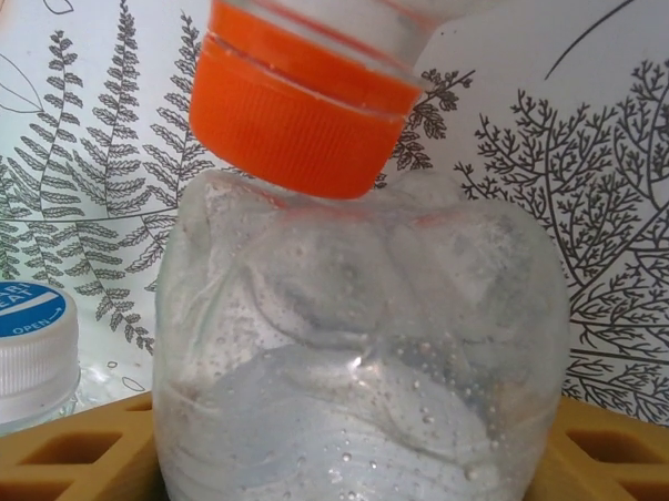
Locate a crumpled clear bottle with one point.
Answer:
(362, 346)

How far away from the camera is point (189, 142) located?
108 millimetres

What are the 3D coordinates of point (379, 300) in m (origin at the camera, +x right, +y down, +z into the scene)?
(0.007, 0.007, 0.063)

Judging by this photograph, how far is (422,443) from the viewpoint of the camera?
2.20 inches

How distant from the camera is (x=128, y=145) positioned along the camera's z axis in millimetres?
114

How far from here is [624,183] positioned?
8.0cm

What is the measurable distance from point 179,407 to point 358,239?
0.120 feet

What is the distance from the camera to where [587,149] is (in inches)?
3.16

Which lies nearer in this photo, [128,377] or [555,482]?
[555,482]

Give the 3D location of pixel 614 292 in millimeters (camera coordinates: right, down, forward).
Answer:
(56, 8, 86)

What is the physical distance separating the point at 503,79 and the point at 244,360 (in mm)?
68

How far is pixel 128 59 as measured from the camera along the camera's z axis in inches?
4.20

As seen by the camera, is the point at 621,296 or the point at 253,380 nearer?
the point at 253,380

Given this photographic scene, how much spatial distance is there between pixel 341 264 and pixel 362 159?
1.8 cm

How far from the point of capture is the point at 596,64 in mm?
76

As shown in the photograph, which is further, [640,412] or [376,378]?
[640,412]

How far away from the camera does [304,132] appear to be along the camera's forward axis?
0.212 feet

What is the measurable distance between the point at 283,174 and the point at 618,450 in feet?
0.231
